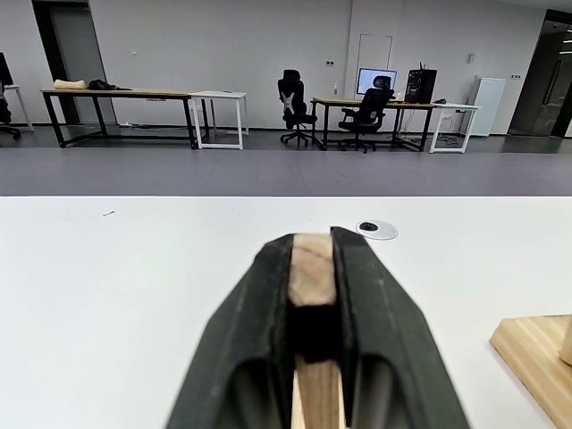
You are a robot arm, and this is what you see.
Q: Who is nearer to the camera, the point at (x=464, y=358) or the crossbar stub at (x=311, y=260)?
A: The crossbar stub at (x=311, y=260).
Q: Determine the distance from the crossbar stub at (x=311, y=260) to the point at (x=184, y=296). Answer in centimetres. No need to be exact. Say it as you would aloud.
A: Twenty-two centimetres.
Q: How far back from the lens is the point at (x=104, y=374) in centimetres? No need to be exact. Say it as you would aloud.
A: Nineteen centimetres.
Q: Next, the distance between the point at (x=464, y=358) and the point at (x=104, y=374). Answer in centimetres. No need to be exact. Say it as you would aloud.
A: Twenty-seven centimetres.
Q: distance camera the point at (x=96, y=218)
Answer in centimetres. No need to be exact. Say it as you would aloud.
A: Thirty-eight centimetres.
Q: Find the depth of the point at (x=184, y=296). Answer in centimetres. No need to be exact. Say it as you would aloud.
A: Twenty-six centimetres.
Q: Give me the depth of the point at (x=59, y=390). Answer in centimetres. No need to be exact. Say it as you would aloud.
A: Eighteen centimetres.
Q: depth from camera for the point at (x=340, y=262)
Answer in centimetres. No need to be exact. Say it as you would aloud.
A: Seven centimetres.
